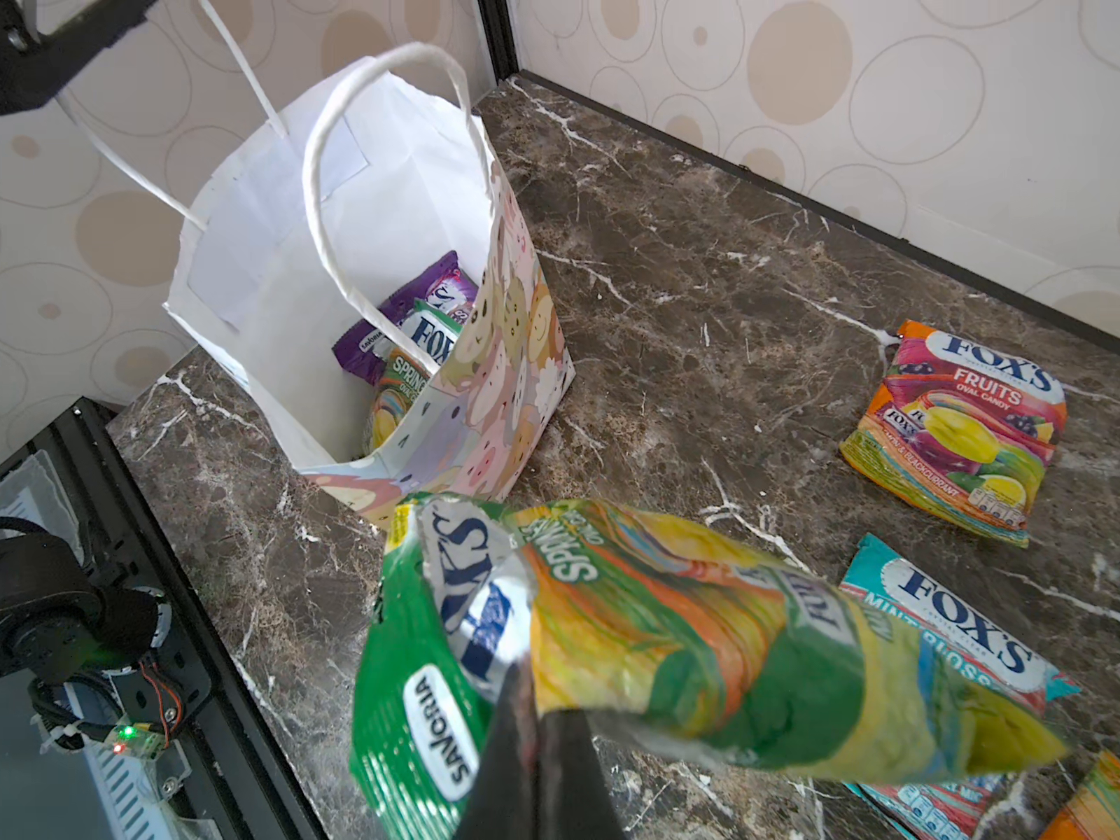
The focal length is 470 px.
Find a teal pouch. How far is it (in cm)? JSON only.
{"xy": [958, 639], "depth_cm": 31.4}
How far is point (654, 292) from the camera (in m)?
0.505
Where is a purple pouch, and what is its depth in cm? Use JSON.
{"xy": [442, 291], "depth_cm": 40.7}
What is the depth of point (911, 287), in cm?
45.9
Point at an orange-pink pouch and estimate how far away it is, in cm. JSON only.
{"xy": [958, 429], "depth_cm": 36.3}
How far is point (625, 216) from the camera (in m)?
0.555
